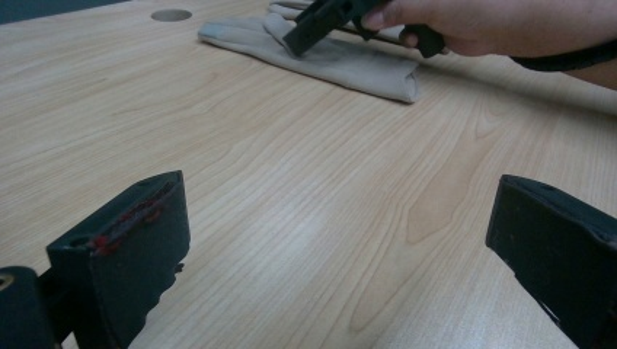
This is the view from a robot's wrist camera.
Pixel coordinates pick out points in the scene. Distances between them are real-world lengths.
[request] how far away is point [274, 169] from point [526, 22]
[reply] 23.6 cm.
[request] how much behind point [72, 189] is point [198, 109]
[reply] 6.8 cm.
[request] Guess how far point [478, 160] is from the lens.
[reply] 22.8 cm.
